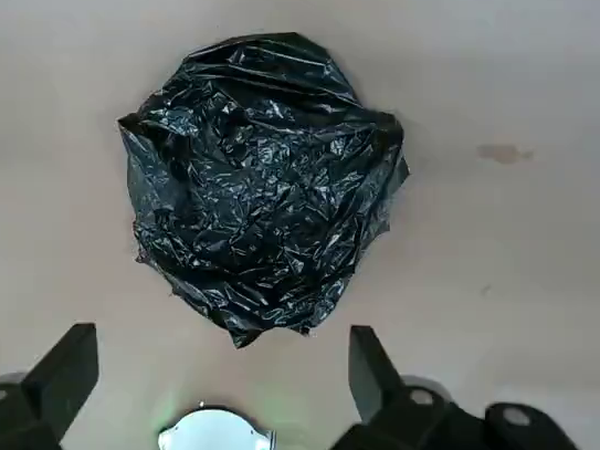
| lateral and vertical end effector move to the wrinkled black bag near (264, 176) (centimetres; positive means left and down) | (-2.2, -2.2) |
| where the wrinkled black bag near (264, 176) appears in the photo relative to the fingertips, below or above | above |
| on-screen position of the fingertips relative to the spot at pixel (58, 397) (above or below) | above |
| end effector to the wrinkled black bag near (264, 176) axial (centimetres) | 39.5 |
